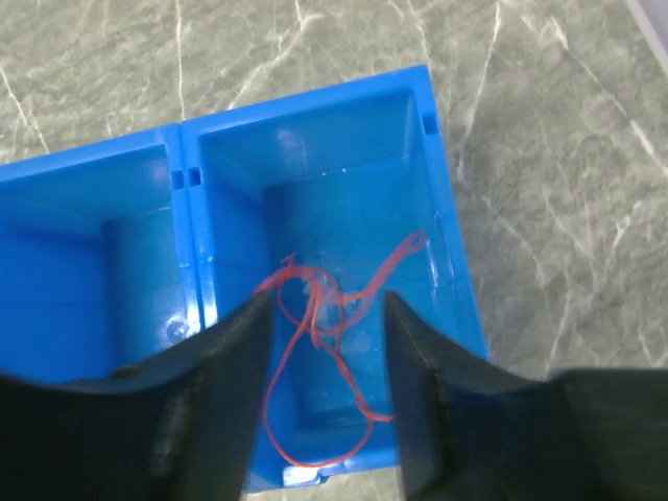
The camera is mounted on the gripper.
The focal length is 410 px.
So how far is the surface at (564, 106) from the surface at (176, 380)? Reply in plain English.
The distance separating the surface at (564, 106) and the surface at (176, 380) is roughly 14 inches.

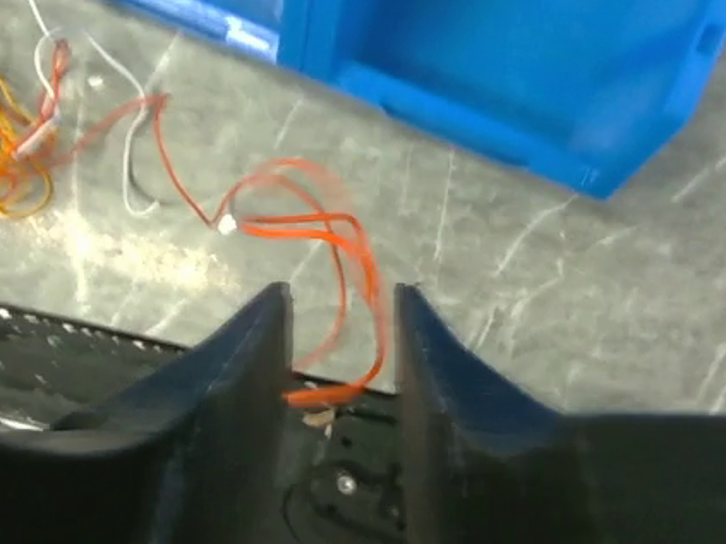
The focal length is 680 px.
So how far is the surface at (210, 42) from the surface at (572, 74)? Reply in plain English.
The distance separating the surface at (210, 42) and the surface at (572, 74) is roughly 8 inches.

